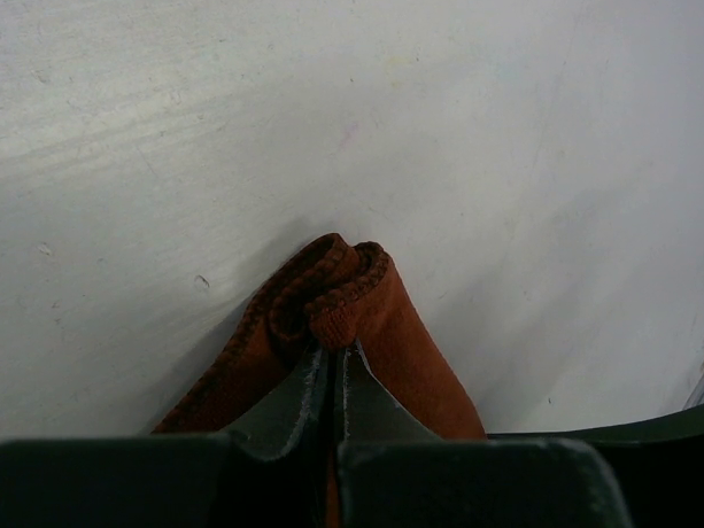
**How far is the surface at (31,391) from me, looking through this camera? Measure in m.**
Around 0.116 metres.

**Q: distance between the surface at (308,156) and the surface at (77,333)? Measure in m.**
Around 0.089 metres.

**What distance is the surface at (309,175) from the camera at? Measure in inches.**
Around 6.2 inches.

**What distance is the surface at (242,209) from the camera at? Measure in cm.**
Around 14.5 centimetres.

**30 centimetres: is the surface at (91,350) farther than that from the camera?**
No.

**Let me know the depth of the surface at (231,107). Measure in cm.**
Around 14.0 centimetres.

